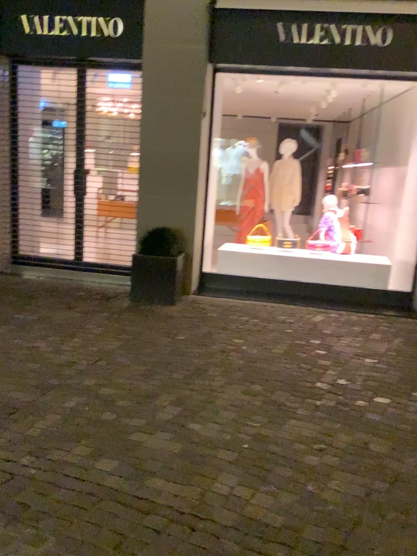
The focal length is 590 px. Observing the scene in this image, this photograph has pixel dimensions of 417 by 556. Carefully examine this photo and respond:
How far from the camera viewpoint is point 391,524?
247 cm

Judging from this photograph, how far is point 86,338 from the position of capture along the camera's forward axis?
185 inches

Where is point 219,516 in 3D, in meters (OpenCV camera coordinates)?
(0.05, 1.00, 2.45)

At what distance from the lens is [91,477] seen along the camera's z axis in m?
2.69

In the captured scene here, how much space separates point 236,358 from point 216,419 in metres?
1.10

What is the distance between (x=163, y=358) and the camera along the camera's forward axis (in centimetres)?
436

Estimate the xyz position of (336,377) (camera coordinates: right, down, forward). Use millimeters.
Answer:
(906, 708, 4178)

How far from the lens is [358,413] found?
359cm

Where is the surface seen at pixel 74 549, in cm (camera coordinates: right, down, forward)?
(-49, 100, 215)

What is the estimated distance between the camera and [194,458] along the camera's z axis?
293 cm

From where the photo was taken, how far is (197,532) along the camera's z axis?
2.32m

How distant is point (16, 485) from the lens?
2.57 m

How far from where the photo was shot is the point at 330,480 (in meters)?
2.80
